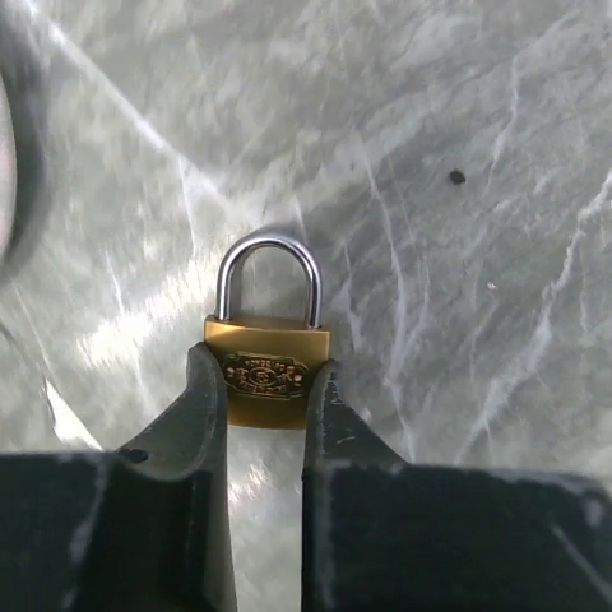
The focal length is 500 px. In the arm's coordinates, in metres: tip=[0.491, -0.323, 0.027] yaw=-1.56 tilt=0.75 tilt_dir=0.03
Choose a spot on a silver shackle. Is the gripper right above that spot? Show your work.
Silver shackle: pixel (239, 251)
Where the gripper would land: (286, 362)
Offset right in the picture ≈ -0.014 m
Offset up in the picture ≈ 0.034 m
Picture right, in the arm's axes = (cos(yaw), sin(yaw)) = (cos(-1.56), sin(-1.56)) = (0.011, -1.000)
Picture up, in the arm's axes = (-sin(yaw), cos(yaw)) = (1.000, 0.011)
Move = offset right · picture right + offset up · picture up = -0.014 · (0.011, -1.000) + 0.034 · (1.000, 0.011) = (0.034, 0.014) m
Goal = tip + move = (0.491, -0.323) + (0.034, 0.014) = (0.525, -0.309) m
Length of the move = √(0.034² + 0.014²) = 0.037 m
Lined up (within 0.02 m)? 0.037 ≥ 0.02, so no
